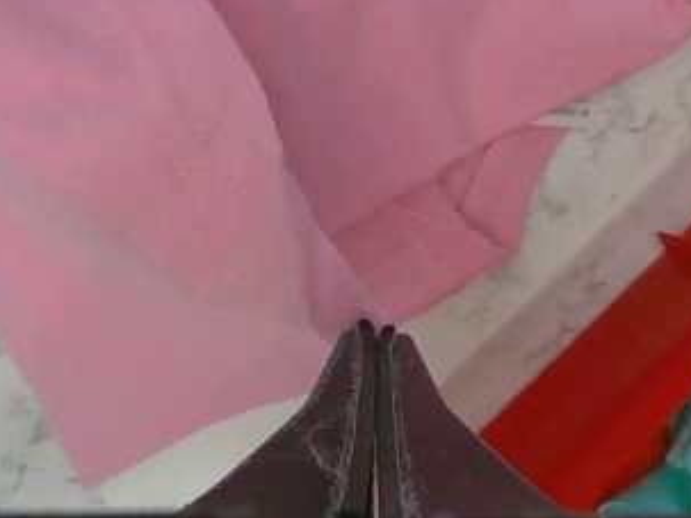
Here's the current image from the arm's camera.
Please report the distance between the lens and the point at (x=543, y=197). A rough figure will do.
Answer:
Roughly 33 cm from the viewpoint.
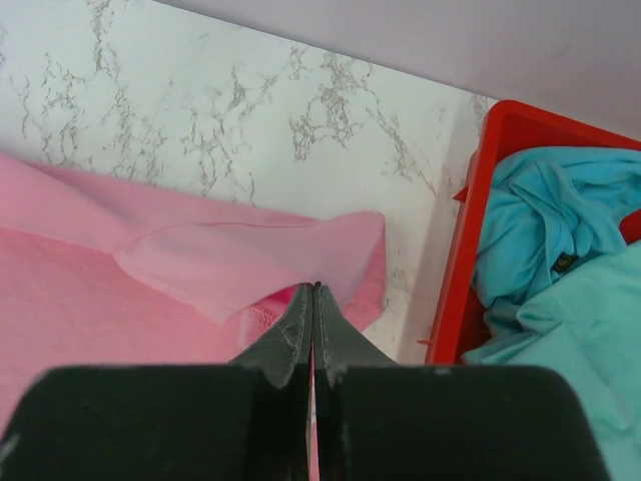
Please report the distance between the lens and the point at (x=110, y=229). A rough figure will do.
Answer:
Roughly 35 cm from the viewpoint.
